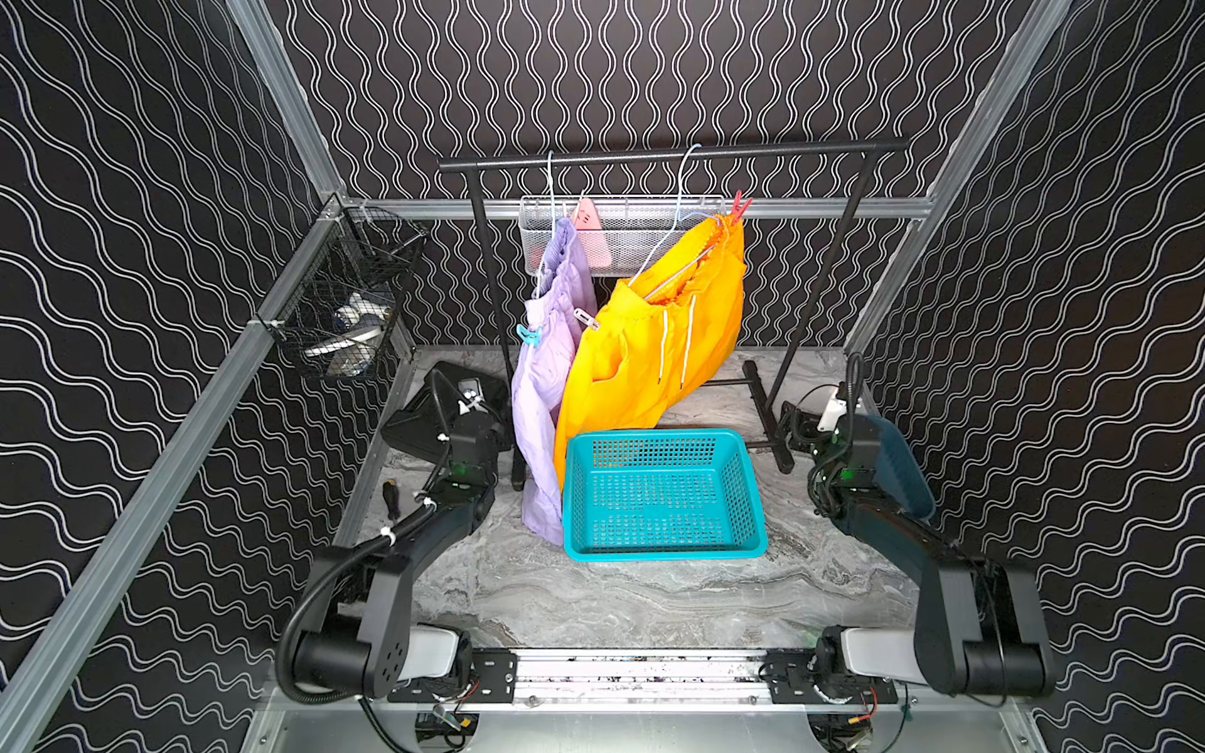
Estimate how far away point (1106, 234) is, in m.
0.62
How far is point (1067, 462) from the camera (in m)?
0.67
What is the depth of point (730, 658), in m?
0.79
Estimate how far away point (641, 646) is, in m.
0.80
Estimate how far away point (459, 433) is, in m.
0.67
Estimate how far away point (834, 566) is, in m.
0.88
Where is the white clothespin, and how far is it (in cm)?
(580, 314), 63.4 cm
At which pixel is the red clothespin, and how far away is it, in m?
(739, 210), 0.793 m
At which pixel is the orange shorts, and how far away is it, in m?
(659, 340), 0.806 m
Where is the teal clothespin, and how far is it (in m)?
(529, 336), 0.576 m
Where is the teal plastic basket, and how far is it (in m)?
(631, 495), 0.972 m
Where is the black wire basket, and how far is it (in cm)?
(334, 321), 86.0 cm
